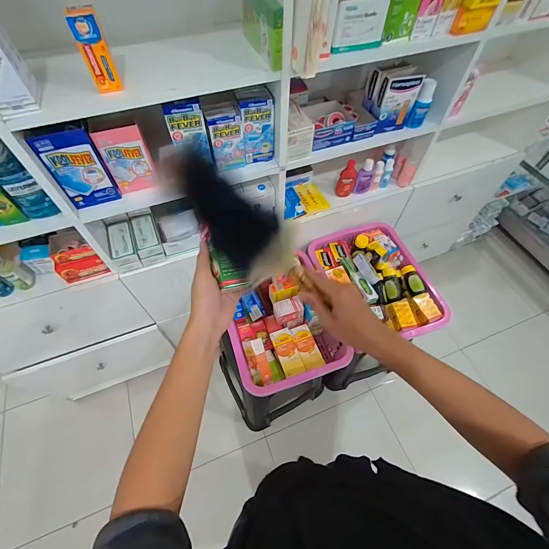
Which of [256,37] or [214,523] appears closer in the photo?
[256,37]

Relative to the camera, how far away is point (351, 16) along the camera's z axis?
1.781ft

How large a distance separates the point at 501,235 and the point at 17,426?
253.2 centimetres

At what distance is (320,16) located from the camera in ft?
1.542

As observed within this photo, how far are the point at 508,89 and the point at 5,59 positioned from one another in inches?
58.91

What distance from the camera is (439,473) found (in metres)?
1.111

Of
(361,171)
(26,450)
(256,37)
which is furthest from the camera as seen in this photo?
(26,450)

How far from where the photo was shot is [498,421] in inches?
12.97

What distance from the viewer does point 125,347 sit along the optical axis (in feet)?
4.446

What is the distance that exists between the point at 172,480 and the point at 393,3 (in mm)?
822

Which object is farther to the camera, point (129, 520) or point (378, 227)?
point (378, 227)

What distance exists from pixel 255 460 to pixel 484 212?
1.686 m

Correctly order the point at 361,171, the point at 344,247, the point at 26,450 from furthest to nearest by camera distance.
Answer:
the point at 26,450
the point at 344,247
the point at 361,171

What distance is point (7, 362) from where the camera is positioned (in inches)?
36.32

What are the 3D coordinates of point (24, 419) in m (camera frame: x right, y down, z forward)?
(-1.010, 0.585, 1.204)

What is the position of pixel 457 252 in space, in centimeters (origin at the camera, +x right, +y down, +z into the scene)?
(98.8, -11.8, 160.6)

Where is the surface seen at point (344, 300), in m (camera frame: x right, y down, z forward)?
(0.090, 0.033, 0.382)

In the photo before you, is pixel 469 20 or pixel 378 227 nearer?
pixel 469 20

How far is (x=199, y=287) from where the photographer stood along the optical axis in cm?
37.0

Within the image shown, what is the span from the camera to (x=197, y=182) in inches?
14.18

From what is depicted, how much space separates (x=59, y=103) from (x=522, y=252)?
2094mm

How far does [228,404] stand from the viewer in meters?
1.246

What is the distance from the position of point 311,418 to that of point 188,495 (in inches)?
20.90
